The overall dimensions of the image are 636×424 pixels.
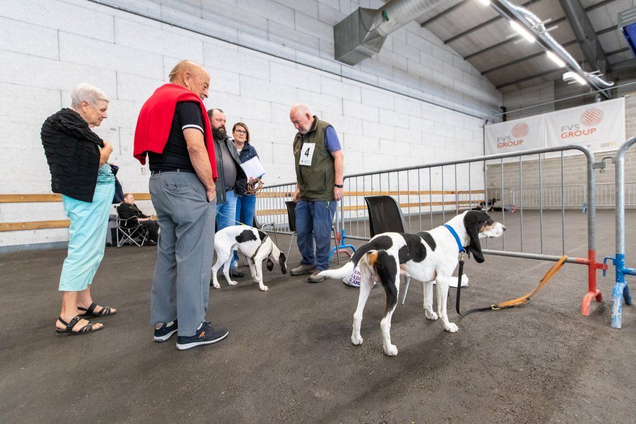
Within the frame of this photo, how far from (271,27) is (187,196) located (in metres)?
7.13

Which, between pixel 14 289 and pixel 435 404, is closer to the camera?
pixel 435 404

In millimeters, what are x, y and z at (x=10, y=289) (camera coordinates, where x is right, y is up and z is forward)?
(-3011, -758, 2799)

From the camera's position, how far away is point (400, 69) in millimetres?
9758

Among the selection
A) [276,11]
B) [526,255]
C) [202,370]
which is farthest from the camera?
[276,11]

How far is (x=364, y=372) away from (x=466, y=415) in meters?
0.43

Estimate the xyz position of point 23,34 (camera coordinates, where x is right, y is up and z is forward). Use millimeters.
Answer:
(-4786, 2880, 4637)

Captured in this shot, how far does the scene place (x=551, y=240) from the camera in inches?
178

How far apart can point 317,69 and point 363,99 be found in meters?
1.81

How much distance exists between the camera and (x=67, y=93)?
497 cm

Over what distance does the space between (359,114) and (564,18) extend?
7306 millimetres

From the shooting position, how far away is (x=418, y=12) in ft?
21.8

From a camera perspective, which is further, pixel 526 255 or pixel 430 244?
pixel 526 255

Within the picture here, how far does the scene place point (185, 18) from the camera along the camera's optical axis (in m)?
5.94

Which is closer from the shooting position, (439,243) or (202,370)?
(202,370)

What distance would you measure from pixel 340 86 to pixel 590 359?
8258mm

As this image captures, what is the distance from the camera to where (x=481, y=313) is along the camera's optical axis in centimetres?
192

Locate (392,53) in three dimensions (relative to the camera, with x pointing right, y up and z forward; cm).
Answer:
(247, 523, 941)

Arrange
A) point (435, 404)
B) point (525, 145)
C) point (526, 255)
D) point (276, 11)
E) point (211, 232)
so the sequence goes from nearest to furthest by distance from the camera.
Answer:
point (435, 404), point (211, 232), point (526, 255), point (276, 11), point (525, 145)

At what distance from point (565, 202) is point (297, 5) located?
1238 cm

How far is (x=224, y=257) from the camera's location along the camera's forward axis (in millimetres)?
2660

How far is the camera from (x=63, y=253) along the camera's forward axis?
460 cm

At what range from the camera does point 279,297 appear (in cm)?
240
